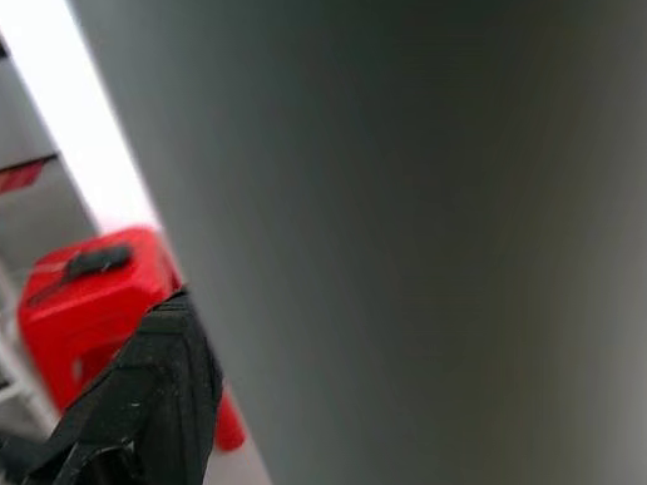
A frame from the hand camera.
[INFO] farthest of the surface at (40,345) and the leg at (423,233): the surface at (40,345)
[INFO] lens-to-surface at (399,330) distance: 4.8 centimeters
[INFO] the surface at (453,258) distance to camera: 4.4 centimeters
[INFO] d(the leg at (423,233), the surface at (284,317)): 1.7 centimeters
